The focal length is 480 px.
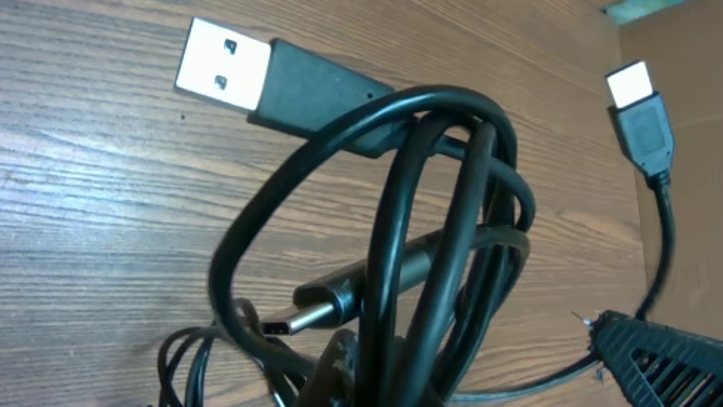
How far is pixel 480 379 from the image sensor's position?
0.508 metres

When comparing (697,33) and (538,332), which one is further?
(697,33)

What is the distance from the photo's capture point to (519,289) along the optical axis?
56.8 centimetres

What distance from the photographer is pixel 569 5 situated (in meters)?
0.750

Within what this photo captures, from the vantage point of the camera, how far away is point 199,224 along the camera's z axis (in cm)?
35.0

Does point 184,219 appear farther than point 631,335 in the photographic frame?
Yes

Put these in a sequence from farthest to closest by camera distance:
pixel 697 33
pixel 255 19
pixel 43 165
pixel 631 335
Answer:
pixel 697 33 > pixel 255 19 > pixel 43 165 > pixel 631 335

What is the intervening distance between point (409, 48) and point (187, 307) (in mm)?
338

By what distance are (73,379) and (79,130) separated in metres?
0.152

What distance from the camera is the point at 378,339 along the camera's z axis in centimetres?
8.3

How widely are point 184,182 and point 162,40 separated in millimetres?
105

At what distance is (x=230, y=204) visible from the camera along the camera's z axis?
0.366 metres

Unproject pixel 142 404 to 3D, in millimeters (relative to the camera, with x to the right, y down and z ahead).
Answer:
(-139, 128, 314)

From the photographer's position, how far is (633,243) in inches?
30.35

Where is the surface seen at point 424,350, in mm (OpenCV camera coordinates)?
(10, 23, 76)

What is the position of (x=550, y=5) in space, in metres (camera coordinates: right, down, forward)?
(0.287, -0.301, 0.709)

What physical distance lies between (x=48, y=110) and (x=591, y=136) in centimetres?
70.2

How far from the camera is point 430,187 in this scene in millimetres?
499

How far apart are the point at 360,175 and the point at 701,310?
0.617 m

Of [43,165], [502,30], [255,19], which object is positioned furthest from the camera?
[502,30]

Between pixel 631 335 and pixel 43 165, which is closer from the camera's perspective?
pixel 631 335

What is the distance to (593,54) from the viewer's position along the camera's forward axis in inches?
30.65

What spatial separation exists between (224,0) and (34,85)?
153 mm
